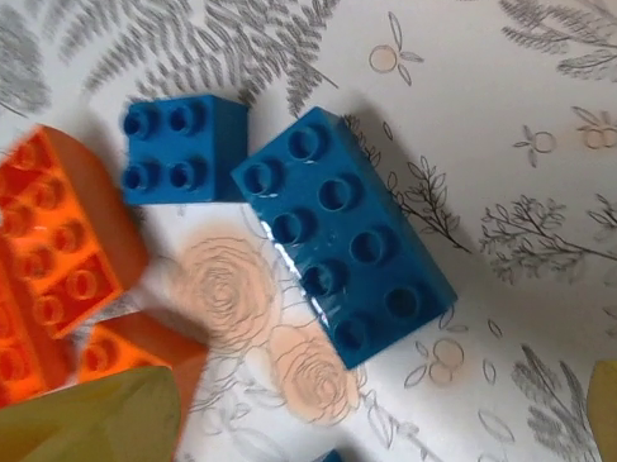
Which side of the image centre has room free of the red-orange lego at <67, 224>, right or left?
Answer:
Right
If a tool must reach the blue brick at <371, 281> from the side facing the red-orange lego at <67, 224>, is that left or right, from the camera's view?
Answer:
Left
